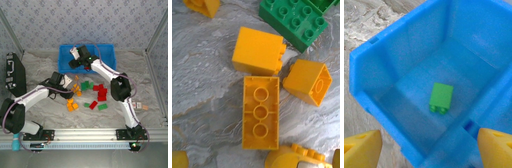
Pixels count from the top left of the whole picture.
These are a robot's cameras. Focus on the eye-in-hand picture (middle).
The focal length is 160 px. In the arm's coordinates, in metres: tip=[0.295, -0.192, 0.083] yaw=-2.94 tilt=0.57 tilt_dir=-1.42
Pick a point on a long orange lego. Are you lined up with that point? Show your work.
Long orange lego: at (260, 111)
Spot straight below the gripper: (257, 145)
Gap right in the image ~ 0.003 m
Gap up in the image ~ 0.030 m
Image right, in the arm's axes = (cos(yaw), sin(yaw)) = (cos(-2.94), sin(-2.94)) = (-0.980, -0.200)
Image up, in the arm's axes = (-sin(yaw), cos(yaw)) = (0.200, -0.980)
Move = gap right * image right + gap up * image up = 0.003 * (-0.980, -0.200) + 0.030 * (0.200, -0.980) = (0.003, -0.030) m
New position = tip + move = (0.295, -0.192) + (0.003, -0.030) = (0.298, -0.222) m
Length of the move = sqrt(0.003**2 + (-0.030)**2) = 0.030 m
Lined up (within 0.02 m)? 0.030 >= 0.02, so no
